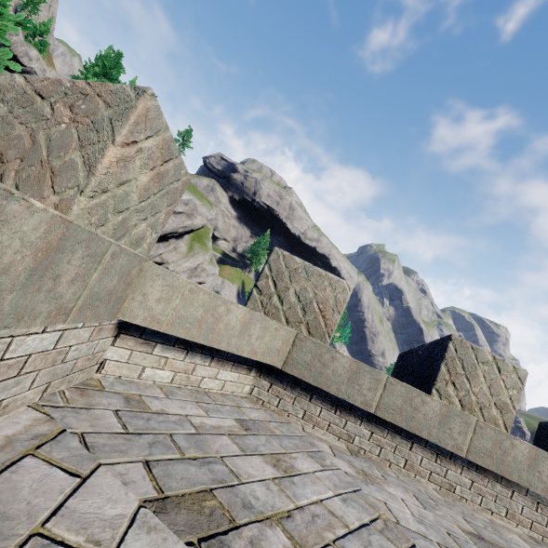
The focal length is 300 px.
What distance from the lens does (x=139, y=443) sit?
6.10ft

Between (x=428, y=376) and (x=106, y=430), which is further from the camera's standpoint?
(x=428, y=376)

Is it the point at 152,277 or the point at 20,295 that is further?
the point at 152,277

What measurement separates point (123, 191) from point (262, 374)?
9.42ft

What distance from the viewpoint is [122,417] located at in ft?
6.85

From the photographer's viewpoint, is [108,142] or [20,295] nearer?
[20,295]

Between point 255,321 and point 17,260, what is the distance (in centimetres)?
244

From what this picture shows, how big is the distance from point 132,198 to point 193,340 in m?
1.38

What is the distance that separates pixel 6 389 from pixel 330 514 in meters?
2.18

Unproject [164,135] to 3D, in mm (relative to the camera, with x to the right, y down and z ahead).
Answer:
(-836, -1059, 2243)

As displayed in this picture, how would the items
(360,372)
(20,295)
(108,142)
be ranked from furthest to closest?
(360,372)
(108,142)
(20,295)

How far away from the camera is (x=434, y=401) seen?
4.02m

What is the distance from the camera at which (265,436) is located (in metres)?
2.91

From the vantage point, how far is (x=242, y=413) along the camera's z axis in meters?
3.24

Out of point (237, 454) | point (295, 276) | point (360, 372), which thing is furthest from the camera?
point (295, 276)

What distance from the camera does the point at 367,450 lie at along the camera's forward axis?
399 cm

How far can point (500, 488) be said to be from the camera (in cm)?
404

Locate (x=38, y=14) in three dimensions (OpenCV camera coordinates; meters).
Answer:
(-36.57, -40.38, 45.31)

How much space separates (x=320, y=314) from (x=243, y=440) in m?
2.17

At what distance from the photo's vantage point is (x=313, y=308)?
14.4ft

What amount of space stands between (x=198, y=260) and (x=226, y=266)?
15632 mm

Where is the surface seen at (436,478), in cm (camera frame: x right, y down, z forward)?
(215, 270, 400)

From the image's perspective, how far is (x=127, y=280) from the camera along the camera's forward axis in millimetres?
2167
